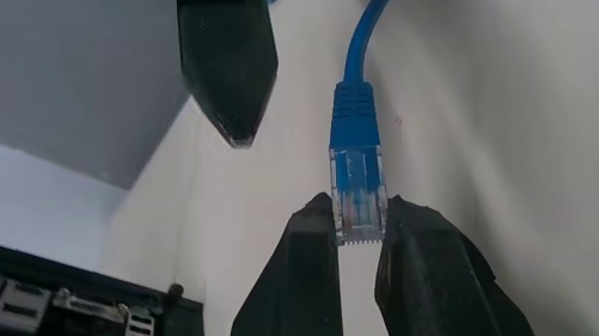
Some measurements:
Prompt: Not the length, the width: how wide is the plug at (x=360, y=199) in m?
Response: 0.010m.

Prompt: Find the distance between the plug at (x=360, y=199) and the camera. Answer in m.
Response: 0.091m.

